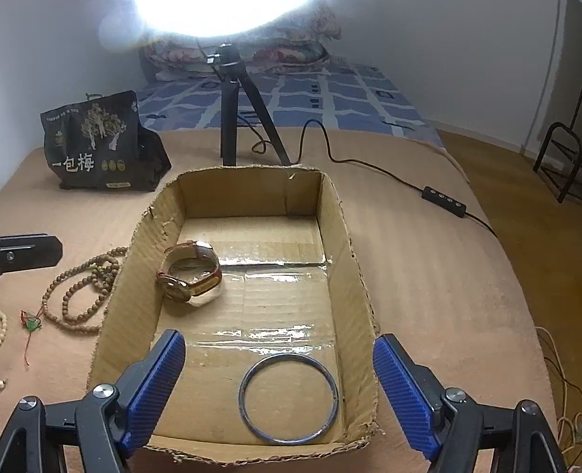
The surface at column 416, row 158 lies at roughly 47.6 centimeters from the camera.
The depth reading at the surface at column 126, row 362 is 16.9 centimeters.
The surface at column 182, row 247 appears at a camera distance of 26.1 centimeters.
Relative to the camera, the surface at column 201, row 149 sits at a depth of 47.1 centimeters.
